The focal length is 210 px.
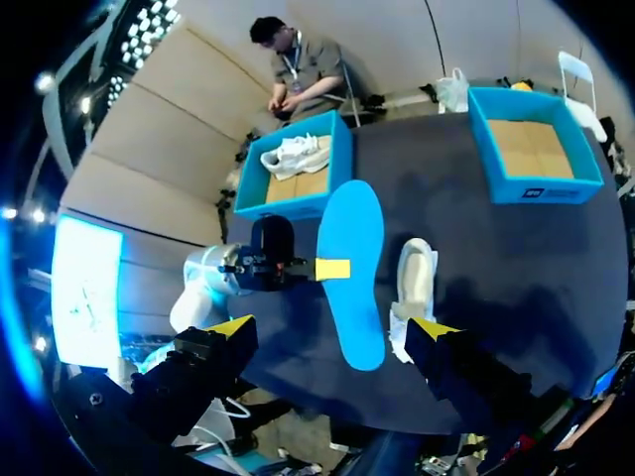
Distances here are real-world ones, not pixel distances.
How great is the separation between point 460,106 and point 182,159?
2662 millimetres

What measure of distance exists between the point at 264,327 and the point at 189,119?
7.499ft

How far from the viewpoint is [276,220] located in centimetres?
30.4

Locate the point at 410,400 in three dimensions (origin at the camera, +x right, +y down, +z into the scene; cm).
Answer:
(20.8, 41.5, 41.1)

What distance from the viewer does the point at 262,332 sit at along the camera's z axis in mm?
675

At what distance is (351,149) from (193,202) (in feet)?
6.476

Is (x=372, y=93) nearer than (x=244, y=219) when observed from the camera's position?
No

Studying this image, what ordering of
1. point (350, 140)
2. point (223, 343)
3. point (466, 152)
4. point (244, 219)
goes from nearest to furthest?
point (223, 343) < point (466, 152) < point (350, 140) < point (244, 219)

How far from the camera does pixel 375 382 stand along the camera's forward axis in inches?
18.43

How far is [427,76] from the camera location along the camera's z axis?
117.3 cm

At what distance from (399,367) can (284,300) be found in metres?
0.409

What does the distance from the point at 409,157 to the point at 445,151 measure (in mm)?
117

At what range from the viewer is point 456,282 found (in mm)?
437

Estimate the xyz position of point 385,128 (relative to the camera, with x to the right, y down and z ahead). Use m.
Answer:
(0.181, -0.388, 0.611)

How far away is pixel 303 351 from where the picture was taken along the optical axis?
0.586 metres

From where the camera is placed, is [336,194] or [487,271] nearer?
[336,194]

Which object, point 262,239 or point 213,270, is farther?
point 213,270

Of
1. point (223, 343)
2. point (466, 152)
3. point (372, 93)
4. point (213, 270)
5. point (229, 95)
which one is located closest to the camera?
point (223, 343)

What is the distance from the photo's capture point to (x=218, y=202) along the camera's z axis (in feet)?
7.295

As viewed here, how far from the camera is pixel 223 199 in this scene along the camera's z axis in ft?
7.421

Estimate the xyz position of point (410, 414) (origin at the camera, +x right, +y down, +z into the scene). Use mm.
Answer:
(214, 463, 397)

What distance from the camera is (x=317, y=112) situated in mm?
1117

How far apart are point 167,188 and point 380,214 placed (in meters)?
2.208
